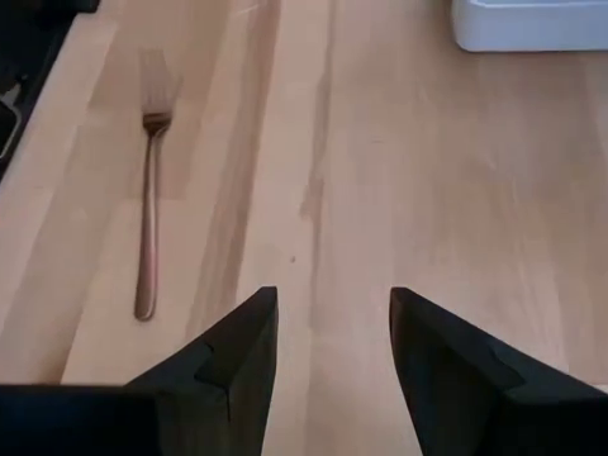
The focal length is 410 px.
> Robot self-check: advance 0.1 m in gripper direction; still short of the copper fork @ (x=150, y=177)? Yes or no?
yes
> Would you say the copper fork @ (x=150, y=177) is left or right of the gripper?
left
